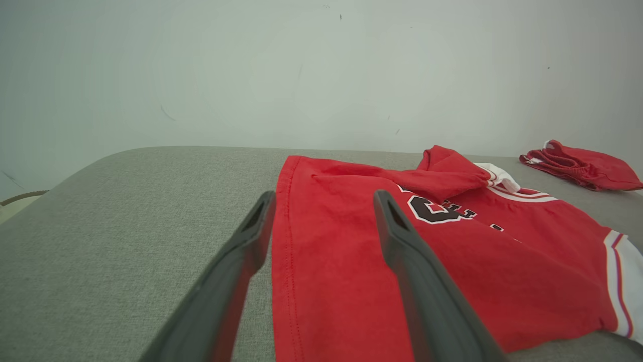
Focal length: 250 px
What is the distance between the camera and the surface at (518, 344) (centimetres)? about 16.4 cm
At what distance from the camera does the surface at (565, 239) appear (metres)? about 0.245 m
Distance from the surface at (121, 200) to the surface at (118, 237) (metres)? about 0.070 m
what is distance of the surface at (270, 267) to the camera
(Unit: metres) about 0.208 m
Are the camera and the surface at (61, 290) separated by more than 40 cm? no
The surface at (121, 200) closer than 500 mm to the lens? yes
